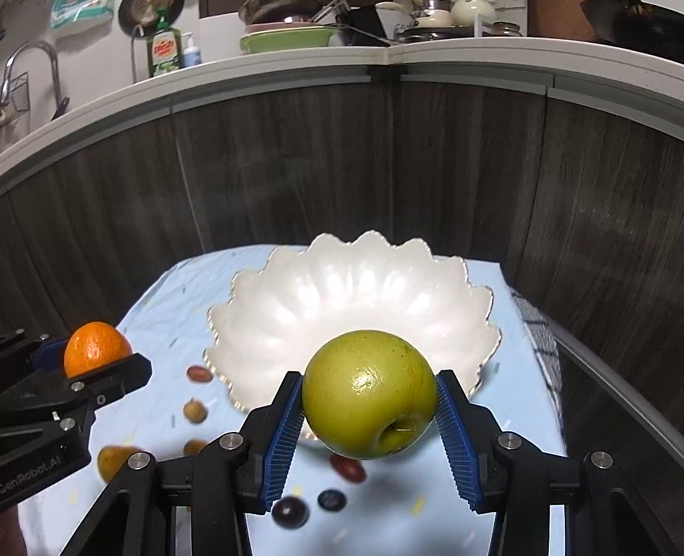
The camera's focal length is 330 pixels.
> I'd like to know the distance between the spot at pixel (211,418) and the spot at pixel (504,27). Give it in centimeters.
roughly 110.9 cm
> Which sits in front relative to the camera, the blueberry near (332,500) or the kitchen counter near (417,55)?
It's the blueberry.
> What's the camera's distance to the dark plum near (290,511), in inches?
I'd say 7.6 in.
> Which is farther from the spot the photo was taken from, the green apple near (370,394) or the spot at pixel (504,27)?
The spot at pixel (504,27) lies farther out.
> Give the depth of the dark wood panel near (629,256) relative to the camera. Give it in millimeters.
About 265 mm from the camera.
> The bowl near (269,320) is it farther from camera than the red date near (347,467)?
Yes.
